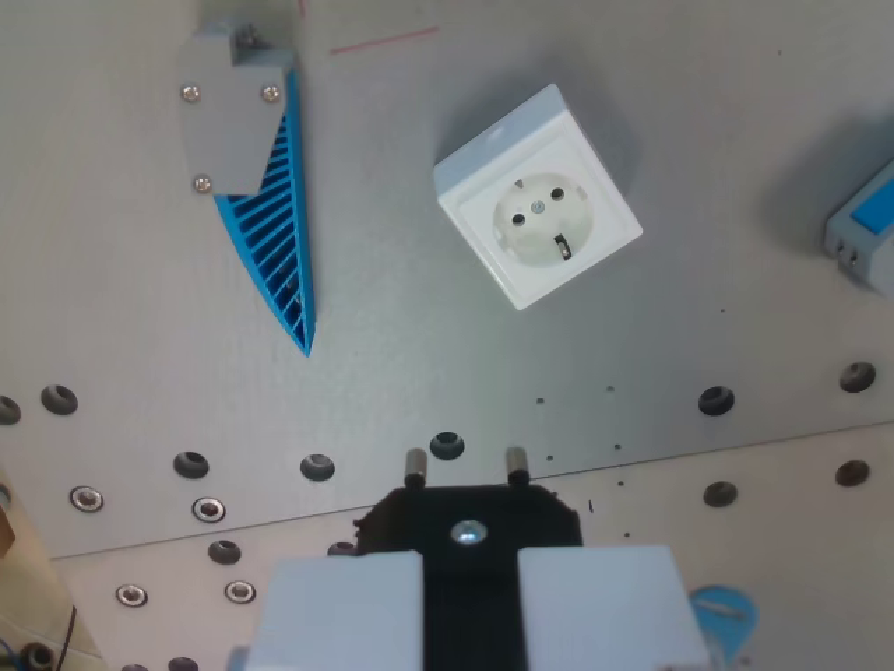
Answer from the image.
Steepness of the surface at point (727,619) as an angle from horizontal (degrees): 3 degrees
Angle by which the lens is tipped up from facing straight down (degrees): 27 degrees
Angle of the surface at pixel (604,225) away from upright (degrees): 87 degrees
